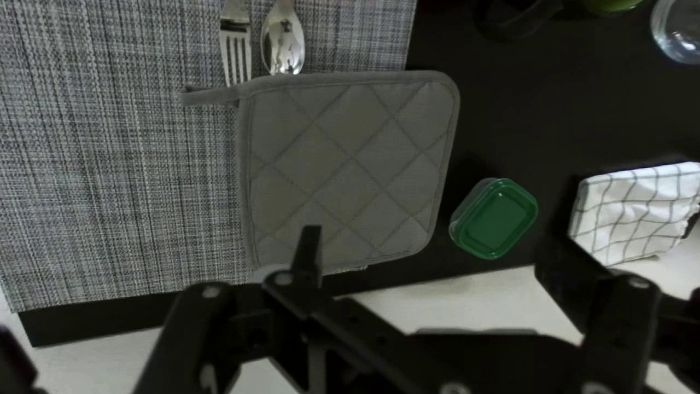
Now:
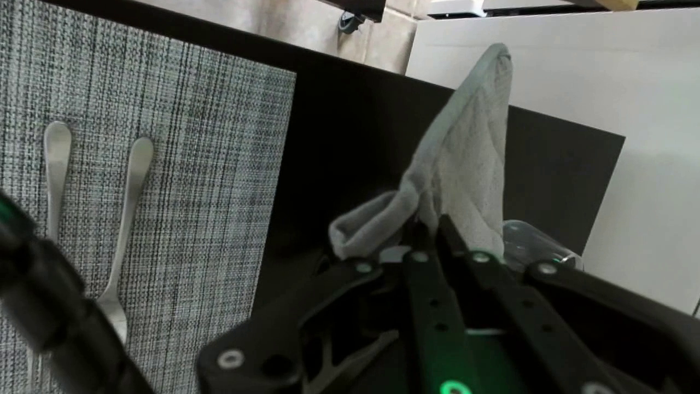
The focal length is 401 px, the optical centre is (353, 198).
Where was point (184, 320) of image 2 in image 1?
[347, 50]
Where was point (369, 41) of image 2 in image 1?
out of view
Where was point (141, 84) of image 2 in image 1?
out of view
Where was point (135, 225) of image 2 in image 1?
out of view
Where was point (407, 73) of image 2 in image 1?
out of view
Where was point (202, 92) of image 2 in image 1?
out of view
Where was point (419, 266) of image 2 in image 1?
on the gripper
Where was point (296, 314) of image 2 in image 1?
on the gripper
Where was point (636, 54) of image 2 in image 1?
out of view
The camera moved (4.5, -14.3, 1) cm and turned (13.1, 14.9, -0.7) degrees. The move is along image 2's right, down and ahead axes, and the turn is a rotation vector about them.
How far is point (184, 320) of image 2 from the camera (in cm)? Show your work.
Same point in image 1: (347, 50)
Lens distortion: small
Without the rotation = (347, 50) rotated by (-13.1, -14.9, 0.7) degrees = (244, 144)
Shift in y = 144 - 320 = -176 px
Pixels from centre = 144 - 198 = -54 px
Depth = (focal length * move down - pixels from centre * move ahead) / shift = (401 * (-14.3) - (-54) * 1) / (-176) = (-5734.3 - (-54)) / (-176) = -5680.3 / (-176) = 32.3 cm
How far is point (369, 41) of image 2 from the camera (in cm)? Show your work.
Same point in image 1: out of view, so can't triangulate
Estimated depth ≈ 114.6 cm
